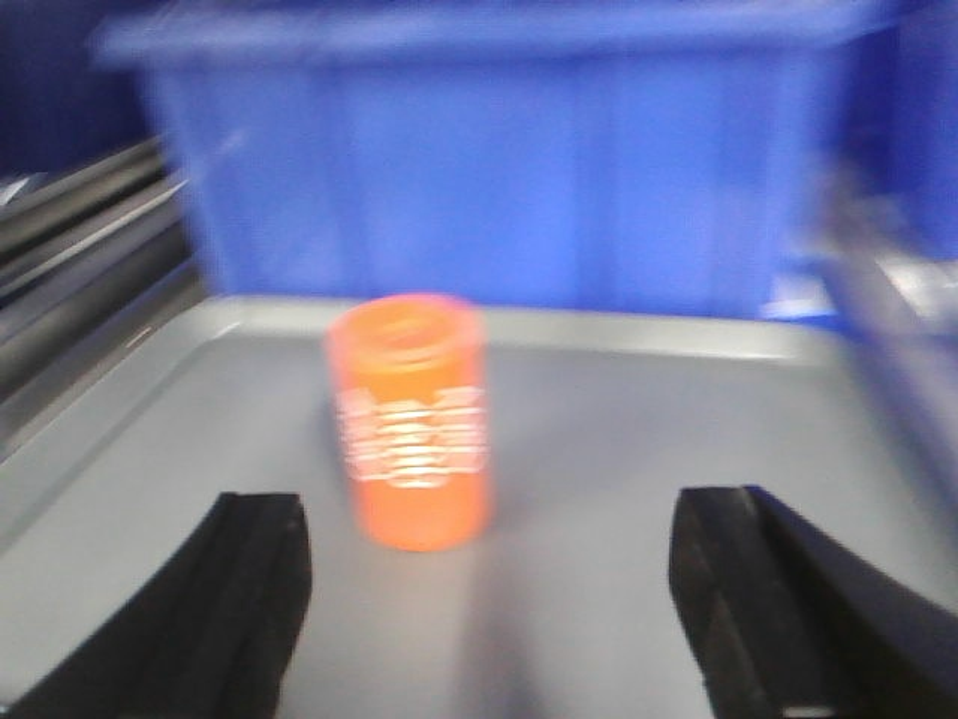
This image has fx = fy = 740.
Measured against the claw, the grey tray at (x=547, y=617) lies right.
From the hand's current position, the orange capacitor at (x=404, y=351) is to the left.
Measured along the approach axis, the fingertips are short of the orange capacitor at (x=404, y=351) by 110mm.
